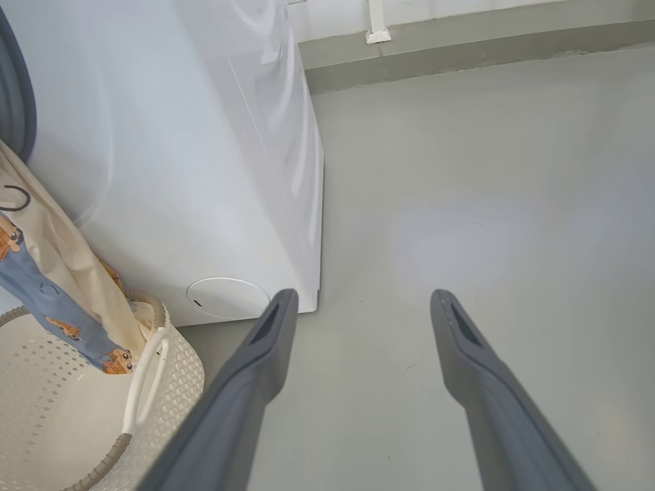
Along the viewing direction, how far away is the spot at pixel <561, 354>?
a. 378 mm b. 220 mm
a
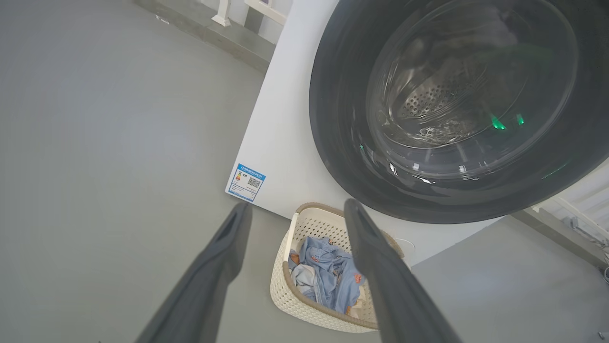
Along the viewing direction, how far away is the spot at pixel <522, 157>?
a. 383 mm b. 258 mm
a
